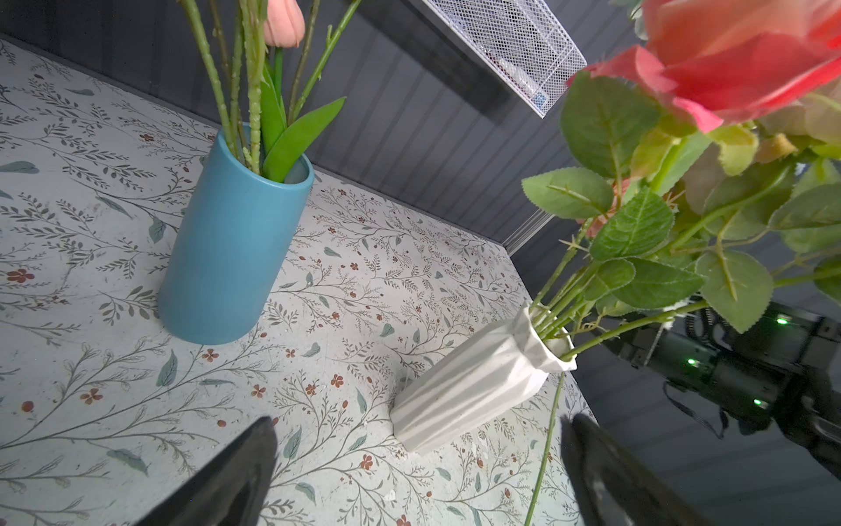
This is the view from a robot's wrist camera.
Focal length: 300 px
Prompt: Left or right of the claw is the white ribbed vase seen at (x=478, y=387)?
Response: Right

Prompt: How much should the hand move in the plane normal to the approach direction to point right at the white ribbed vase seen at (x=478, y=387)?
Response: 0.062 m right, then 0.154 m down

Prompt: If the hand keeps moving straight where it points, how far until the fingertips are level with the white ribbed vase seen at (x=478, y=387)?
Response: Around 0.156 m

